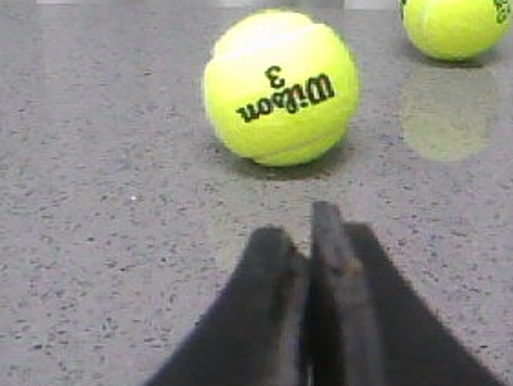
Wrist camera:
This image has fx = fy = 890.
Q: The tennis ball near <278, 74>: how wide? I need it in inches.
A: 2.5 inches
